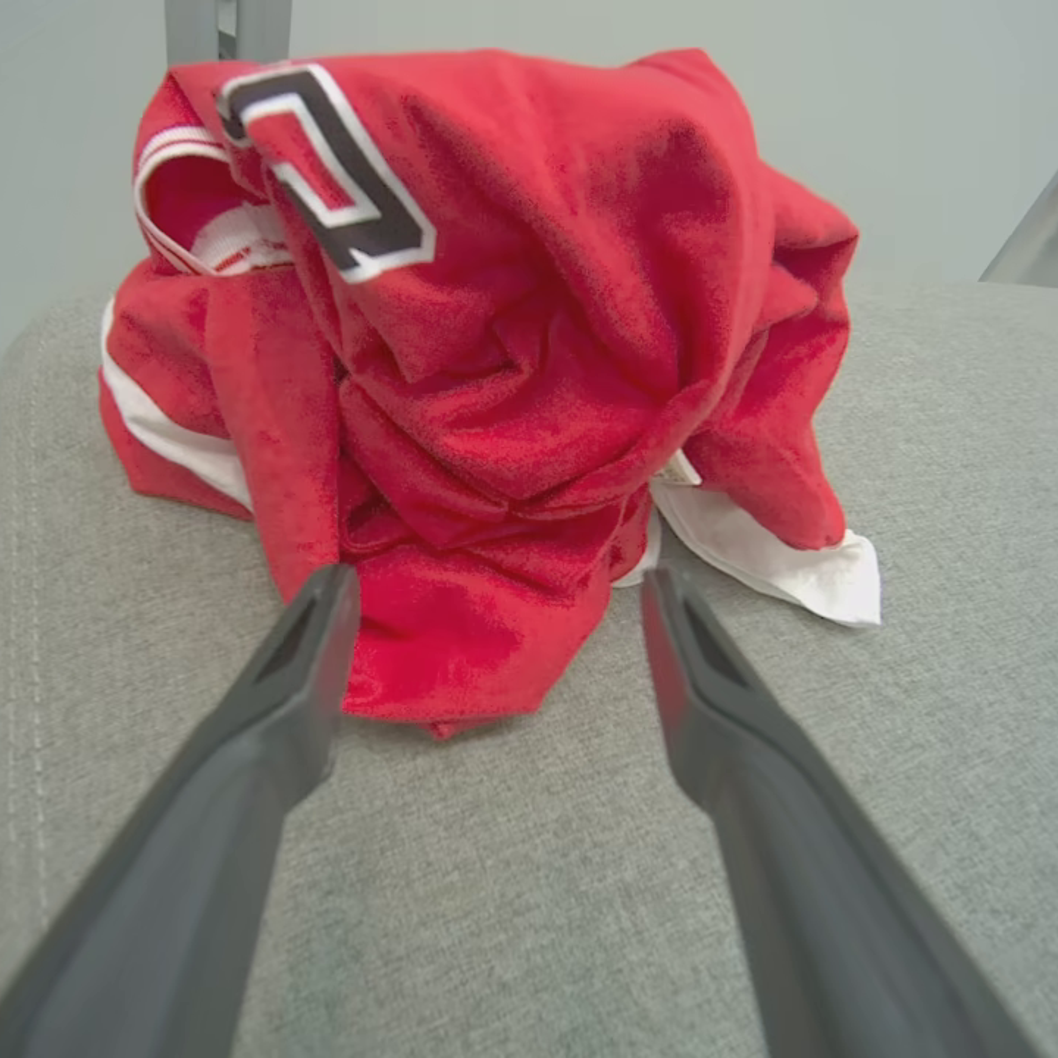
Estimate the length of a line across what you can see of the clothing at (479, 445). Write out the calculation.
Real span ≈ 12.5 cm
Endpoints: (479, 53), (479, 720)
Apparent span = 720 − 53 = 667 px
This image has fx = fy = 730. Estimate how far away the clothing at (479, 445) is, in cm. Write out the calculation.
Distance = focal length × real span ÷ apparent span = 730 × 12.5 ÷ 667 = 13.7 cm
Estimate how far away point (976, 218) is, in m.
0.838
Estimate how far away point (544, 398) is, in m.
0.141
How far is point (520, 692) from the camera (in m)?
0.163
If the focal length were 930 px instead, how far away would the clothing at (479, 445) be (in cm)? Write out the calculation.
Distance = focal length × real span ÷ apparent span = 930 × 12.5 ÷ 667 = 17.4 cm
